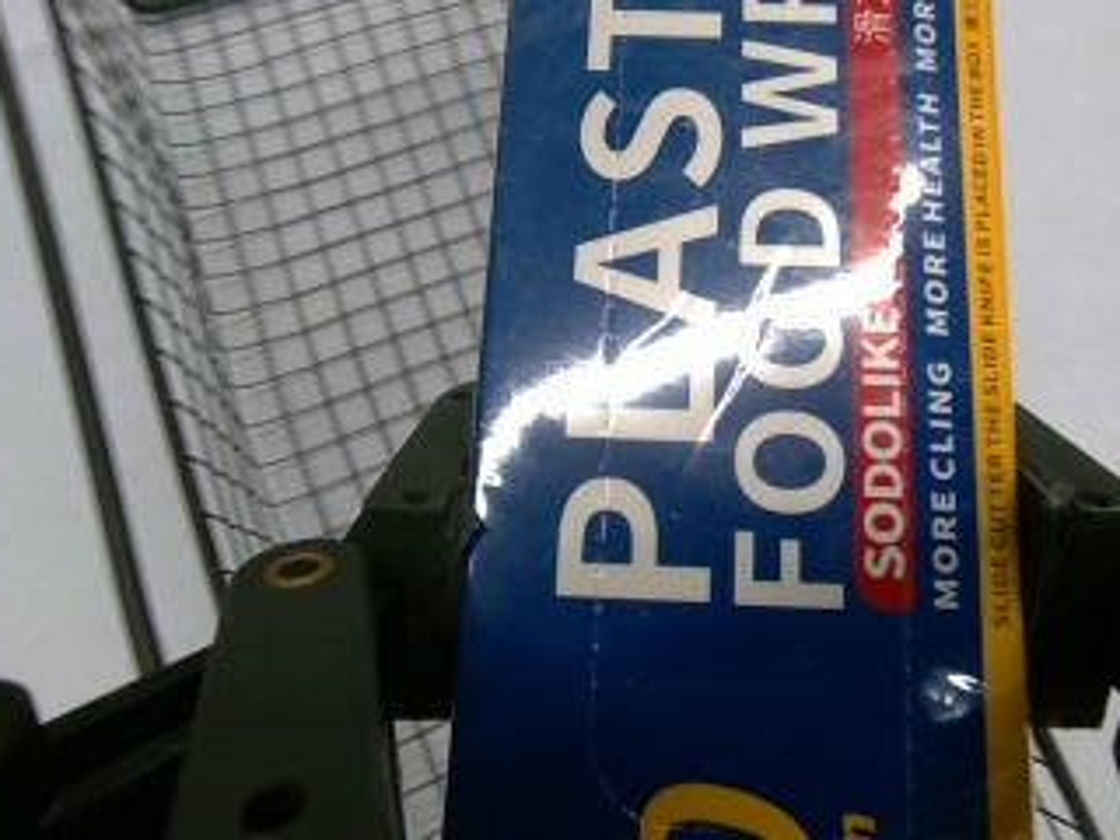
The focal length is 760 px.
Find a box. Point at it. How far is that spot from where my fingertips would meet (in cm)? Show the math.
Where the fingertips would meet: pixel (708, 433), depth: about 11.2 cm
Box: pixel (740, 621), depth: about 7.5 cm
Forward = object depth - fingertip depth = 7.5 - 11.2 = -3.7 cm
Right of the fingertips: about 0.0 cm
Down from the fingertips: about 1.8 cm
Straight-line distance = sqrt(forward^2 + right^2 + down^2) = sqrt((-3.7)^2 + 0.0^2 + 1.8^2) = 4.1 cm
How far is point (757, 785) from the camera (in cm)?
7.1
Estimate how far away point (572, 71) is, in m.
0.088
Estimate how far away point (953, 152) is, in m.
0.085
